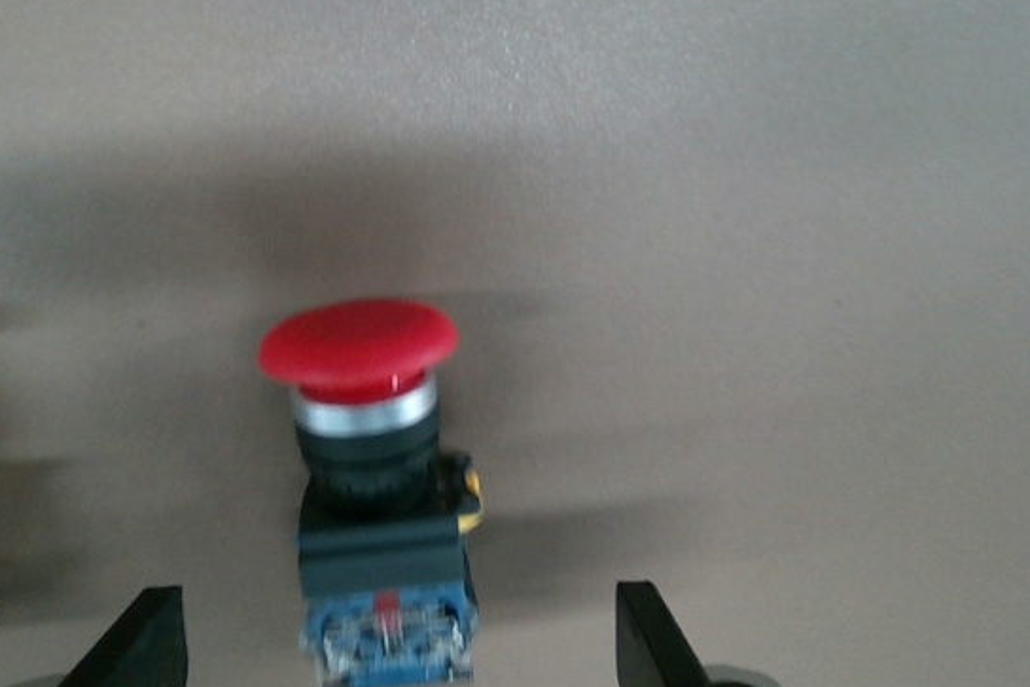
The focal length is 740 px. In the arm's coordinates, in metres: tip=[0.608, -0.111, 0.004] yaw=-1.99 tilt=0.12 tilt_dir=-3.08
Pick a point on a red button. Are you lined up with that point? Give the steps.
Red button: at (362, 443)
Spot straight below the gripper: (401, 596)
Offset right in the picture ≈ -0.006 m
Offset up in the picture ≈ 0.039 m
Picture right, in the arm's axes = (cos(yaw), sin(yaw)) = (cos(-1.99), sin(-1.99)) = (-0.407, -0.913)
Picture up, in the arm's axes = (-sin(yaw), cos(yaw)) = (0.913, -0.407)
Move = offset right × picture right + offset up × picture up = -0.006 × (-0.407, -0.913) + 0.039 × (0.913, -0.407) = (0.038, -0.010) m
New position = tip + move = (0.608, -0.111) + (0.038, -0.010) = (0.646, -0.121) m
Distance to move = √(0.038² + (-0.010)²) = 0.039 m
Lined up (within 0.02 m)? 0.039 ≥ 0.02, so no
